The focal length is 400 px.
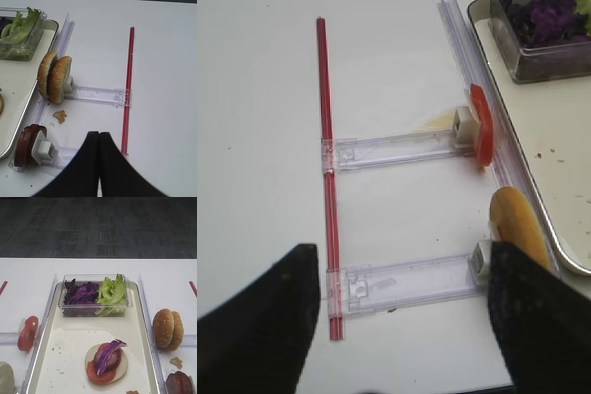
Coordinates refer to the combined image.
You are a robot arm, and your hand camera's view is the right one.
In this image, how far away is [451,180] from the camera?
0.386m

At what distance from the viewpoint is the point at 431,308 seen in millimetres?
325

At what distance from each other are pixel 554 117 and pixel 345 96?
0.745ft

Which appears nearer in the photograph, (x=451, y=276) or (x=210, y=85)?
(x=451, y=276)

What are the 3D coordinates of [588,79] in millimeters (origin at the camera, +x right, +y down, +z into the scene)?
(220, -133, 448)

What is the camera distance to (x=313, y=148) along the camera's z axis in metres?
0.411

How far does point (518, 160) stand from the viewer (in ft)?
1.270

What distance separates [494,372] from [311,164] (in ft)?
0.803

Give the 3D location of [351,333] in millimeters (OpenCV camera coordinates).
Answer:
(-33, 105, 318)

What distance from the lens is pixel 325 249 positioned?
1.162 feet

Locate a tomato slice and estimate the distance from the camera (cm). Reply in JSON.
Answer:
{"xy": [481, 135], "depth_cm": 35.5}

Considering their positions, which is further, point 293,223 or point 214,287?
point 293,223

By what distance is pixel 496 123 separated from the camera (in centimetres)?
41.3

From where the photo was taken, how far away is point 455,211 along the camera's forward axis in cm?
36.9

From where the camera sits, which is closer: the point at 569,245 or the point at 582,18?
the point at 569,245

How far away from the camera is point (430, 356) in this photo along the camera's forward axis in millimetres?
307

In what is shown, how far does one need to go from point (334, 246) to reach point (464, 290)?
11.7 cm

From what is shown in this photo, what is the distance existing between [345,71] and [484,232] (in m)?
0.253
